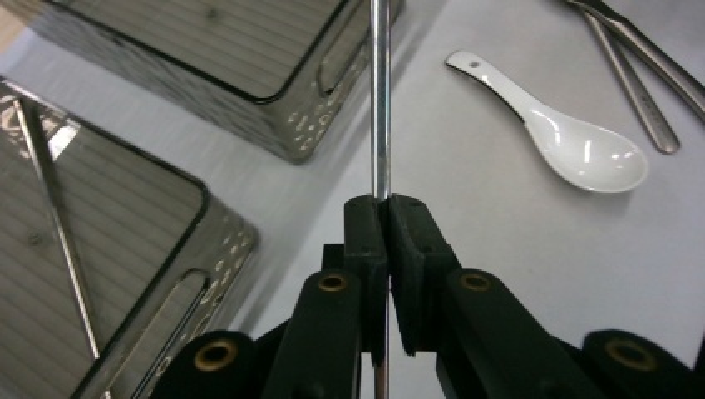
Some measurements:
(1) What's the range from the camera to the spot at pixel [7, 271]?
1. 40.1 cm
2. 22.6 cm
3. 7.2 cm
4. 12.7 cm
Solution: 2. 22.6 cm
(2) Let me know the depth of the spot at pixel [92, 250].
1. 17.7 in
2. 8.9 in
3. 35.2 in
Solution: 2. 8.9 in
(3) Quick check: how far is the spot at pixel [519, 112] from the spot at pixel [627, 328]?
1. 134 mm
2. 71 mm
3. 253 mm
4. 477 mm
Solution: 1. 134 mm
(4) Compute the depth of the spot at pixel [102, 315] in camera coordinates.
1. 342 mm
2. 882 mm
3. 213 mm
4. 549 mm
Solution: 3. 213 mm
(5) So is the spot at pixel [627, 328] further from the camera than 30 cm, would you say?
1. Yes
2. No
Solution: 2. No
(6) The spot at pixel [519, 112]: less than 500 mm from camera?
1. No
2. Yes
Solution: 2. Yes
